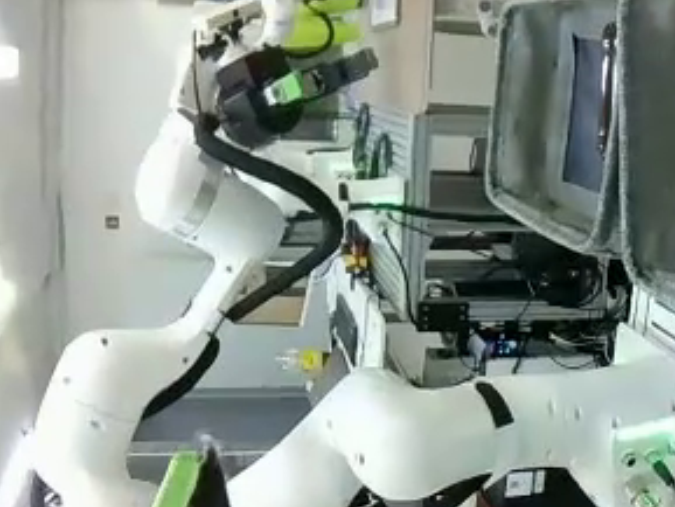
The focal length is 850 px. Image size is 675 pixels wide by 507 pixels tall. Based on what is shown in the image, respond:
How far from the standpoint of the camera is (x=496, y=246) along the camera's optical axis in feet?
8.855

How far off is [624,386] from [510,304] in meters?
1.559

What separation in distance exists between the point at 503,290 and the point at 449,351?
24.4 cm

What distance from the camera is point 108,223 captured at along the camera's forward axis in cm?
549.2

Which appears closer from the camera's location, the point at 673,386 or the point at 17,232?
the point at 673,386

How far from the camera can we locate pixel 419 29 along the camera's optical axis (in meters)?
2.221

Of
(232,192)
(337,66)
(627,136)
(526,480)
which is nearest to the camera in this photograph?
(627,136)

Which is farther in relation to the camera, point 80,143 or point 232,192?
point 80,143

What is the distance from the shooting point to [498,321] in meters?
2.514

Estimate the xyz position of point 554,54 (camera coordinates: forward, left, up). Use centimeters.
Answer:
(89.1, -23.7, 21.9)

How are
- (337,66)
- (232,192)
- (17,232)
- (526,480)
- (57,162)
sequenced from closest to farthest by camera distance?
(337,66)
(232,192)
(526,480)
(17,232)
(57,162)

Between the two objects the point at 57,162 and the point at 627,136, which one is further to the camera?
the point at 57,162

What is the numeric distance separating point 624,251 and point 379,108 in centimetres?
201.2

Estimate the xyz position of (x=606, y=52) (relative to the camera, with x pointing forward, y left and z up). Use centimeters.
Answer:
(80.3, -26.8, 20.3)

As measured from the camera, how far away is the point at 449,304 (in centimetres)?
239.9

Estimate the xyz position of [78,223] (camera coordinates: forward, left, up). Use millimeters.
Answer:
(5477, 1738, 196)

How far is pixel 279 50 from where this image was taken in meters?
0.861

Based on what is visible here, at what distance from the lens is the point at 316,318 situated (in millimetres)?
3441

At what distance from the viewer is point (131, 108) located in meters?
5.408

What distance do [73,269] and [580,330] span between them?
3.835 meters

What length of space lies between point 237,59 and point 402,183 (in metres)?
1.433

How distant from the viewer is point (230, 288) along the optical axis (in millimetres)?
987

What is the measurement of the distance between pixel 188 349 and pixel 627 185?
0.566 metres
